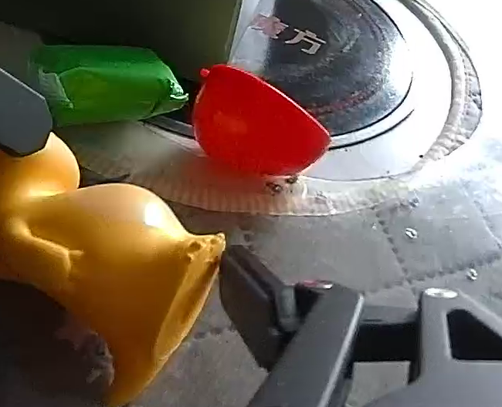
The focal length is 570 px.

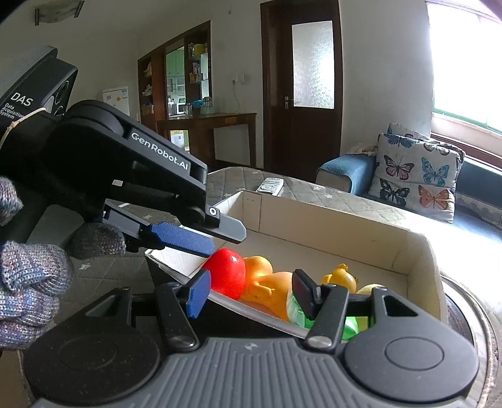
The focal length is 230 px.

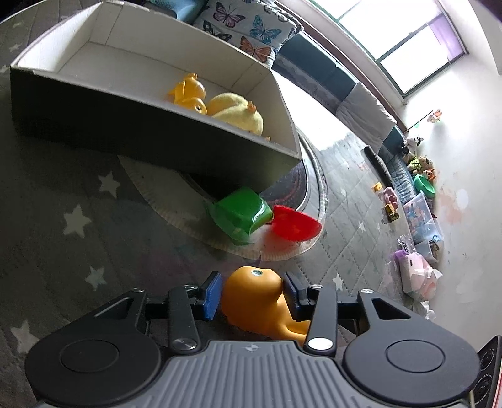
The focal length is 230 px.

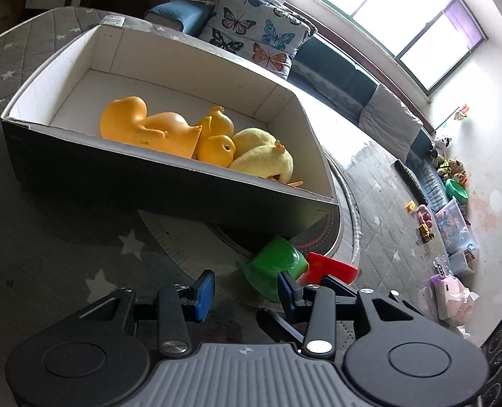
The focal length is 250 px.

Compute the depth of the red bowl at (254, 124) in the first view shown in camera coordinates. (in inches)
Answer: about 9.2 inches
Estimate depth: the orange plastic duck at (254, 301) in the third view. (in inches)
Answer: about 5.3 inches
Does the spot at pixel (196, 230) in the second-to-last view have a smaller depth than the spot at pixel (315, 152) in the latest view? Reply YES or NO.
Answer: YES
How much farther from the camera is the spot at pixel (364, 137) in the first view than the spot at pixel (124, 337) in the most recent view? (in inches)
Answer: 9.1 inches
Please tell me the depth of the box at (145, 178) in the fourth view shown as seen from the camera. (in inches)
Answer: about 5.9 inches
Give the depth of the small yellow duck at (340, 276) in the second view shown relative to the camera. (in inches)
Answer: about 8.7 inches
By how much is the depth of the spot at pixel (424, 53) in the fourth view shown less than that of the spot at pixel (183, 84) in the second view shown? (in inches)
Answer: 61.8 inches
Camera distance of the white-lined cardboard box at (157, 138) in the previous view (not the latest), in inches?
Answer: about 6.4 inches
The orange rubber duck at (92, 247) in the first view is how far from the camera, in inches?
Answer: about 5.2 inches
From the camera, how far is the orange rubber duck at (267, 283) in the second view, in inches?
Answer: about 8.2 inches
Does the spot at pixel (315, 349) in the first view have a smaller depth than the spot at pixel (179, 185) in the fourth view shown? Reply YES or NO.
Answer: YES
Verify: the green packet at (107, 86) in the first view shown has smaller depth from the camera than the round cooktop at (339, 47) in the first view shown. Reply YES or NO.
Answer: YES
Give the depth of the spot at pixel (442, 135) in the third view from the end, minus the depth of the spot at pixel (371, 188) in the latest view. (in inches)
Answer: 43.7 inches
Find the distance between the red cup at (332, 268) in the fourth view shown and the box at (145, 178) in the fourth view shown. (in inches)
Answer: about 7.0 inches
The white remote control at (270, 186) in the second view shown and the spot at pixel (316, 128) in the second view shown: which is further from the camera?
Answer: the spot at pixel (316, 128) in the second view shown
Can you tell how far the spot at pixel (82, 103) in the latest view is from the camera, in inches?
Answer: about 7.9 inches
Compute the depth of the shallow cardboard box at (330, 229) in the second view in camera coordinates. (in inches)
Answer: about 11.8 inches
